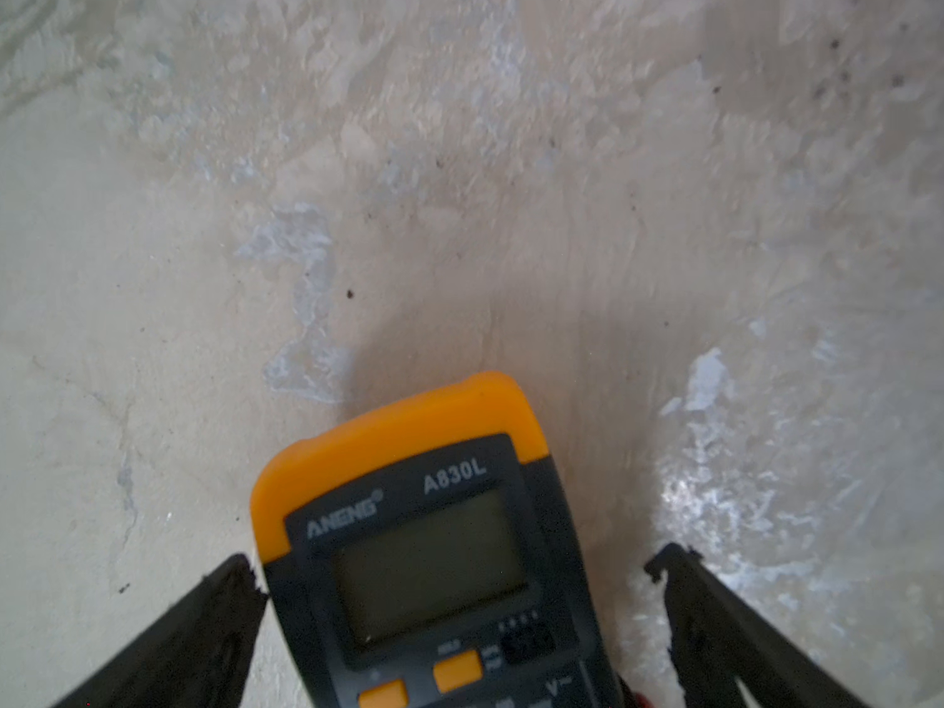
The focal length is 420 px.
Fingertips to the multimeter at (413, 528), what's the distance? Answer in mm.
about 19 mm
